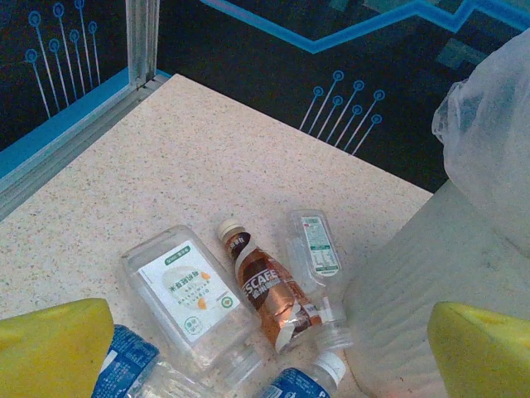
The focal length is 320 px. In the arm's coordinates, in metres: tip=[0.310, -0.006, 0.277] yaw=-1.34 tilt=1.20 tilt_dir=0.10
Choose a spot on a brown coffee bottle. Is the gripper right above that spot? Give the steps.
Brown coffee bottle: at (265, 286)
Going straight down, the gripper lands: below the picture
Gap right in the picture ≈ 0.066 m
Gap up in the picture ≈ 0.114 m
Picture right, in the arm's axes = (cos(yaw), sin(yaw)) = (cos(-1.34), sin(-1.34)) = (0.229, -0.973)
Picture up, in the arm's axes = (-sin(yaw), cos(yaw)) = (0.973, 0.229)
Move = gap right × picture right + gap up × picture up = 0.066 × (0.229, -0.973) + 0.114 × (0.973, 0.229) = (0.126, -0.038) m
Target = tip + move = (0.310, -0.006) + (0.126, -0.038) = (0.436, -0.044) m
Distance to move = √(0.126² + (-0.038)²) = 0.132 m
Lined up (within 0.02 m)? 0.132 ≥ 0.02, so no
